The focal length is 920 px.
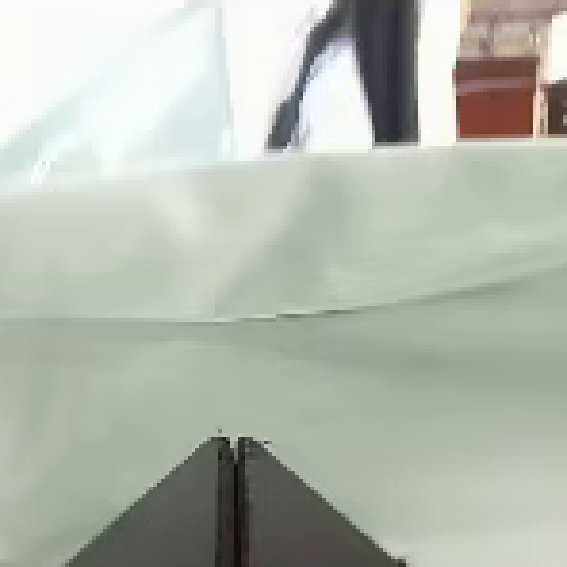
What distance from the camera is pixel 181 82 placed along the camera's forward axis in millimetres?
544

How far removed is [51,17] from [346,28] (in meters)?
0.511

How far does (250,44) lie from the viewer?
2.144 ft

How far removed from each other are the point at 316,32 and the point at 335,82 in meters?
0.054

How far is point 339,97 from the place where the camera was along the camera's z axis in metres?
0.846

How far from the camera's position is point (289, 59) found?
0.744 metres

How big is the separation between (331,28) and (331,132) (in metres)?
0.094

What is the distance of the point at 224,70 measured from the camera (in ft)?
1.999

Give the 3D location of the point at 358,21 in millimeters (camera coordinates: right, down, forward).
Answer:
(71, -250, 893)

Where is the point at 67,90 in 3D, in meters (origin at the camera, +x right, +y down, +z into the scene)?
(-0.098, -0.088, 0.419)

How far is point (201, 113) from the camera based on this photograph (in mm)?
577

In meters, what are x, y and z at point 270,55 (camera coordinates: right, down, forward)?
(-0.010, -0.170, 0.697)

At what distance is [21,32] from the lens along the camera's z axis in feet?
1.237

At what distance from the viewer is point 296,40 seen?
76.1 centimetres

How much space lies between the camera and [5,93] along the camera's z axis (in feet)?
1.217
